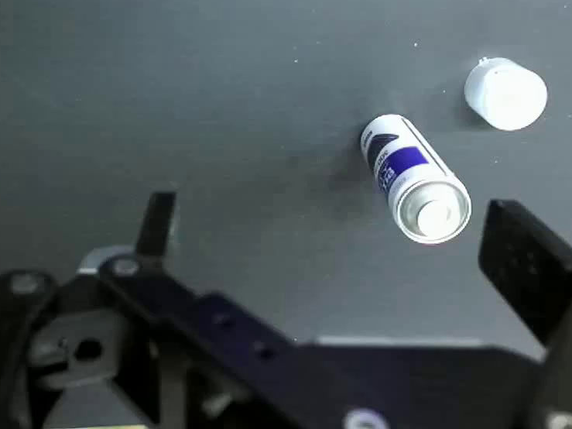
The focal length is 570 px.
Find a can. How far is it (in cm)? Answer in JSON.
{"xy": [421, 187], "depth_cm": 46.1}
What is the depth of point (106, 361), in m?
0.12
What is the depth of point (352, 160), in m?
0.63
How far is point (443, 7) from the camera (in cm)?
56.5
